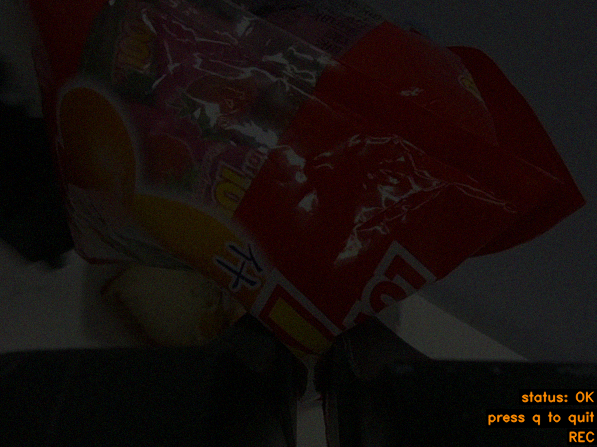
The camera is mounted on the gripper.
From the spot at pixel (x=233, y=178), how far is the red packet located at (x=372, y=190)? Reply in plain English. It comes to 27 millimeters.
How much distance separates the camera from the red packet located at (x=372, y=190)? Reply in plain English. The depth is 78 millimeters.
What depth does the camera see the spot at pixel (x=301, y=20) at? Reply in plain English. The depth is 88 millimeters.
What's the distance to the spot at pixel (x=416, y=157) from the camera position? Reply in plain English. The depth is 77 millimeters.
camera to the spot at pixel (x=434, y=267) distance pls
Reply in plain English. About 78 millimeters from the camera.
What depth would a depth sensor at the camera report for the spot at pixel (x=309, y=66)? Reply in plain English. Maybe 79 millimeters.
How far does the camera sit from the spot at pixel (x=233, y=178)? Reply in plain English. It's 82 millimeters away.
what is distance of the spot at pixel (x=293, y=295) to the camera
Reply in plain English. 84 millimeters or so.
